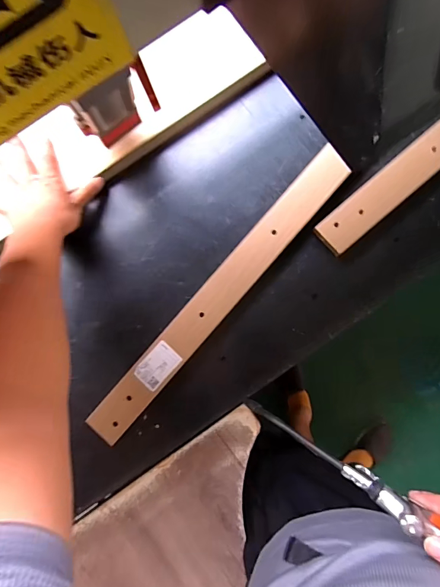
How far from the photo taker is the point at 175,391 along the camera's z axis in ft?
1.73

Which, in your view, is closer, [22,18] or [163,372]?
[22,18]

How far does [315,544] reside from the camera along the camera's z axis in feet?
1.35

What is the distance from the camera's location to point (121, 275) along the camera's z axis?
55.6 centimetres

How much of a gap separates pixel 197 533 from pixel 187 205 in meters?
0.46

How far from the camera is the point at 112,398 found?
0.52 meters

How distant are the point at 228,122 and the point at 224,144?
34 mm

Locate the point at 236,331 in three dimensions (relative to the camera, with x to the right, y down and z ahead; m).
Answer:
(0.023, 0.052, 0.525)

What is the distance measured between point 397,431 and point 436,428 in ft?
0.39

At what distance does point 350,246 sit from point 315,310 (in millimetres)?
103

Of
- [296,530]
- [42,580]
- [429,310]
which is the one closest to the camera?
[42,580]

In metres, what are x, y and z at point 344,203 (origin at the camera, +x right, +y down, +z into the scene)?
(0.176, -0.127, 0.538)

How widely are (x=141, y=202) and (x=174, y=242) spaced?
0.08 m

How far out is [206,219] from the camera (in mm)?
557

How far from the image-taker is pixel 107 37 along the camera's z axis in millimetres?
238

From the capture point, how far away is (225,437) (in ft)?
1.70

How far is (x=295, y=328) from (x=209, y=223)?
19.6cm

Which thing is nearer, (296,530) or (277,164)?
(296,530)

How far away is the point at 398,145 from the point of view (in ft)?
1.79

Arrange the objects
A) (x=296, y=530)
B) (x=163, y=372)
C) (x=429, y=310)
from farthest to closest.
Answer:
(x=429, y=310) → (x=163, y=372) → (x=296, y=530)

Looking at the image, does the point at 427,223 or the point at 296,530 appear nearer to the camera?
the point at 296,530

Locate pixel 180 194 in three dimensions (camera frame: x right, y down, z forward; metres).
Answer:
(-0.059, -0.147, 0.565)

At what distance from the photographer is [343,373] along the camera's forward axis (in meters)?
1.32
